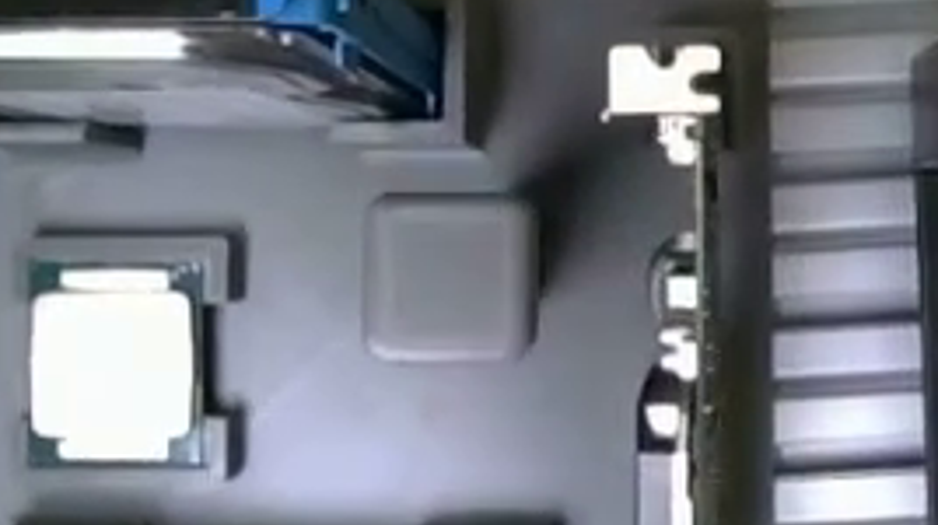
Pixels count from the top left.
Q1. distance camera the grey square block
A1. 0.232 m

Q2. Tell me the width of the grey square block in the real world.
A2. 0.029 m

